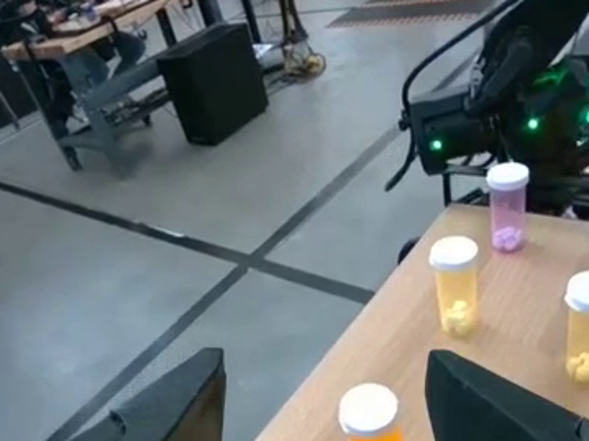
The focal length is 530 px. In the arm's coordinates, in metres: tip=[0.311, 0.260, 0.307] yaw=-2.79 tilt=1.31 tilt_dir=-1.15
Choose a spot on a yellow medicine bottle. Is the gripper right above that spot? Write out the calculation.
Yellow medicine bottle: pixel (369, 407)
Spot straight below the gripper: below the picture
Offset right in the picture: about -0.002 m
Offset up in the picture: about 0.084 m
Picture right, in the arm's axes = (cos(yaw), sin(yaw)) = (cos(-2.79), sin(-2.79)) = (-0.939, -0.344)
Picture up, in the arm's axes = (-sin(yaw), cos(yaw)) = (0.344, -0.939)
Move = offset right * picture right + offset up * picture up = -0.002 * (-0.939, -0.344) + 0.084 * (0.344, -0.939) = (0.031, -0.078) m
Target = tip + move = (0.311, 0.260) + (0.031, -0.078) = (0.342, 0.182) m
Distance to move = sqrt(0.031^2 + (-0.078)^2) = 0.084 m
Lined up (within 0.02 m)? 0.084 >= 0.02, so no
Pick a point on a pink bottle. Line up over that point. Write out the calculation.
Pink bottle: pixel (507, 174)
Spot straight below the gripper: below the picture
Offset right in the picture: about 0.115 m
Offset up in the picture: about 0.255 m
Picture right, in the arm's axes = (cos(yaw), sin(yaw)) = (cos(-2.79), sin(-2.79)) = (-0.939, -0.344)
Picture up, in the arm's axes = (-sin(yaw), cos(yaw)) = (0.344, -0.939)
Move = offset right * picture right + offset up * picture up = 0.115 * (-0.939, -0.344) + 0.255 * (0.344, -0.939) = (-0.020, -0.279) m
Target = tip + move = (0.311, 0.260) + (-0.020, -0.279) = (0.291, -0.019) m
Distance to move = sqrt((-0.020)^2 + (-0.279)^2) = 0.280 m
Lined up before moving (within 0.02 m)? 0.280 >= 0.02, so no
